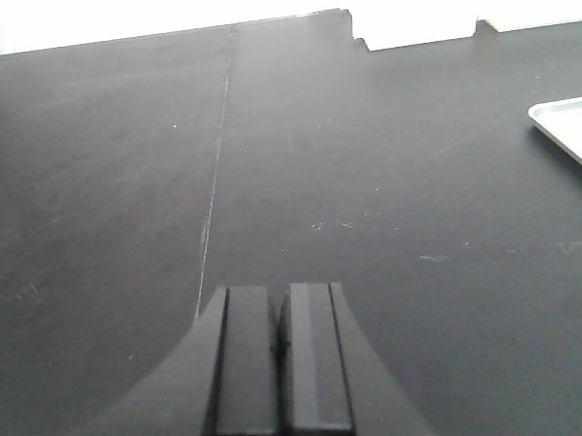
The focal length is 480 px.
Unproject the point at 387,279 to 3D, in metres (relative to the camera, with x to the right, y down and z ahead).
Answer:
(0.059, 0.038, 0.298)

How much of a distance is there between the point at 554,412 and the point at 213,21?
714mm

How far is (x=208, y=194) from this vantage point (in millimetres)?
390

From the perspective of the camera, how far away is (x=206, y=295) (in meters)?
0.303

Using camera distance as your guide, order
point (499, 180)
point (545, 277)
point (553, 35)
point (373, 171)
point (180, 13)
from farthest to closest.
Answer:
point (180, 13) → point (553, 35) → point (373, 171) → point (499, 180) → point (545, 277)

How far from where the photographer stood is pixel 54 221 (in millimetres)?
385

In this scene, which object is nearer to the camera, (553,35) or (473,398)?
(473,398)

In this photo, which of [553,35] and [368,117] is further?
[553,35]

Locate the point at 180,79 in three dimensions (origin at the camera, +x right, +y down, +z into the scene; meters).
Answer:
(-0.139, -0.176, 0.598)

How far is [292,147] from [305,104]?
8.6 cm

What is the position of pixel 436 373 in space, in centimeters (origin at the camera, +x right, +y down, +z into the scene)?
(7.3, 7.8, 24.7)

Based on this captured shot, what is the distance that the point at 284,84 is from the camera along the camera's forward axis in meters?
0.547

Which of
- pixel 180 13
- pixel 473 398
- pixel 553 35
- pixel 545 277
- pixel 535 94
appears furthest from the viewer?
pixel 180 13

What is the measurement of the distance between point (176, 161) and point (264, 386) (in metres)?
0.378

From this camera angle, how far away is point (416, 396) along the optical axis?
0.784 ft

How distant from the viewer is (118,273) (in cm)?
32.7

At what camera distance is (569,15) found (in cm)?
58.1

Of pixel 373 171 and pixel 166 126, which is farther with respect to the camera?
pixel 166 126

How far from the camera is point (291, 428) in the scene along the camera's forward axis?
2.92 inches

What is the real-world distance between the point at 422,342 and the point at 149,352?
0.496 ft

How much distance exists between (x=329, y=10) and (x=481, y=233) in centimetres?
55.4

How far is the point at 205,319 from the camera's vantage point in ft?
0.326

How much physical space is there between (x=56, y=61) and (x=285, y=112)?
42.8 centimetres
